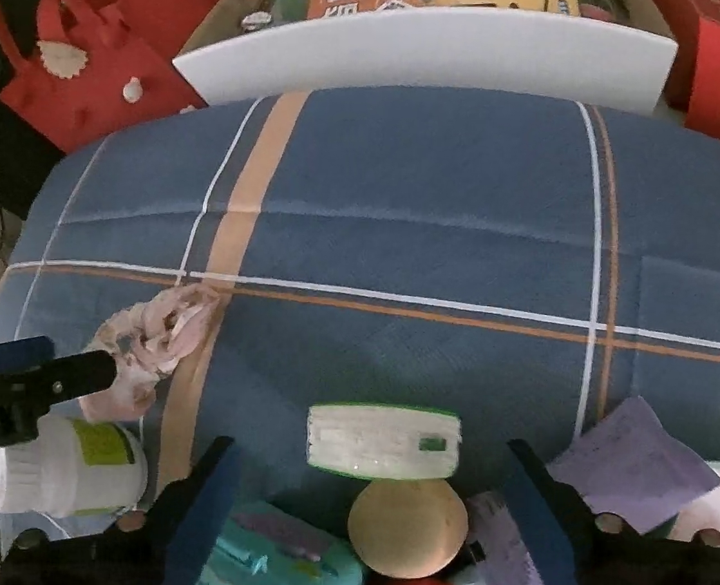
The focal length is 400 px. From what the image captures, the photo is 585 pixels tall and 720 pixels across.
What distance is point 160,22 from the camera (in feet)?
0.899

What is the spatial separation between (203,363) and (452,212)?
16.0 cm

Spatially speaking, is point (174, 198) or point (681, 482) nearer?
point (681, 482)

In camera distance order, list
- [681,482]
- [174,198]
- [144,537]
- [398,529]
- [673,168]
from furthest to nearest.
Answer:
[174,198], [673,168], [398,529], [681,482], [144,537]

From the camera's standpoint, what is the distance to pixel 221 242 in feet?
0.772

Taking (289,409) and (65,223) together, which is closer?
(289,409)

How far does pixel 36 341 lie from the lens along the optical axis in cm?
18.7

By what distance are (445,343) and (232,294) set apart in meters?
0.122

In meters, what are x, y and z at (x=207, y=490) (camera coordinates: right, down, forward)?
(-0.038, 0.048, 0.084)

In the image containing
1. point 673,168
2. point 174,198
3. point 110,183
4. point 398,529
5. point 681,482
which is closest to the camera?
point 681,482

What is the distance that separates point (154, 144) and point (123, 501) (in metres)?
0.285

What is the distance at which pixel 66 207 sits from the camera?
1.035 feet

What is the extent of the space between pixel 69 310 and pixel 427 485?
0.297m

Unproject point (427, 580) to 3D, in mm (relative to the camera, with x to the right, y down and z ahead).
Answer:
(28, 116, 128)

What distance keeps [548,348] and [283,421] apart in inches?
5.20

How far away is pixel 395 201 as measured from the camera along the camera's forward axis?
0.213 m

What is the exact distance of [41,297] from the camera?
0.278 m

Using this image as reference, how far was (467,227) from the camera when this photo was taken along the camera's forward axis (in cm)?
19.6

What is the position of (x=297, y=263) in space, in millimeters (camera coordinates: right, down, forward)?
(-34, -16, 215)

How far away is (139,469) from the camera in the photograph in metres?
0.194

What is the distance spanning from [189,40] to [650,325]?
43.1cm

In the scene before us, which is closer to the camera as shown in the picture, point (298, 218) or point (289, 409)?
point (289, 409)

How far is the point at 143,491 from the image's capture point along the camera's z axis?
0.196 meters
